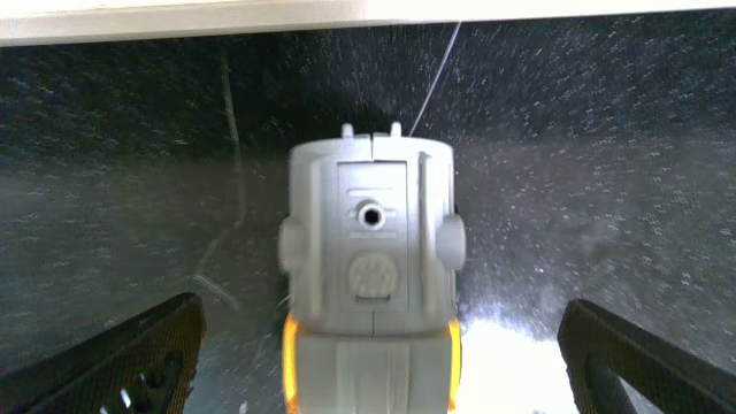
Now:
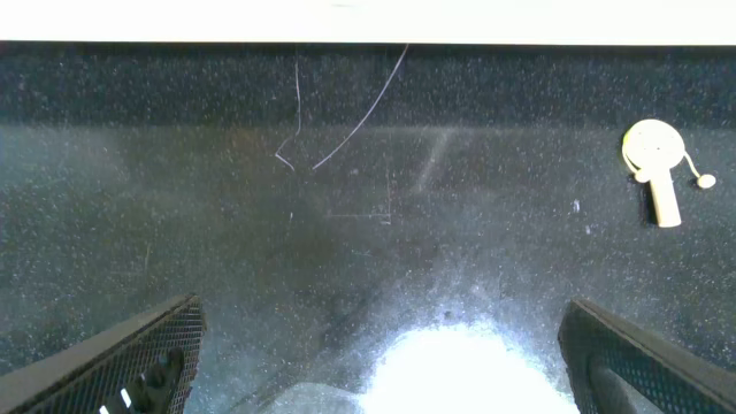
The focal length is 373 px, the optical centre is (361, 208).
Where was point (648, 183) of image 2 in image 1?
out of view
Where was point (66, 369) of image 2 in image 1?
on the gripper
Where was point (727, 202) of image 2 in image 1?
out of view
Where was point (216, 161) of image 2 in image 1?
[81, 296]
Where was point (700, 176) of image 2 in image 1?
out of view
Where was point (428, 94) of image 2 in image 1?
[540, 103]
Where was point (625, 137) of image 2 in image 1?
out of view
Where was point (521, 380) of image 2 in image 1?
out of view
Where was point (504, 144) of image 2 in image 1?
[712, 212]
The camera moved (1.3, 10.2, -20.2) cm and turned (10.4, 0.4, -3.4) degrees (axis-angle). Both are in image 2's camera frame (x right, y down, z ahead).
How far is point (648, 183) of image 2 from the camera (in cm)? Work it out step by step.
Match in image 1: out of view, so can't triangulate
Depth by eye ≈ 35.6 cm
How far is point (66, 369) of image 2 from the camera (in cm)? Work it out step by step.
Match in image 1: it moves with the camera, so can't triangulate
Depth by eye ≈ 6.5 cm
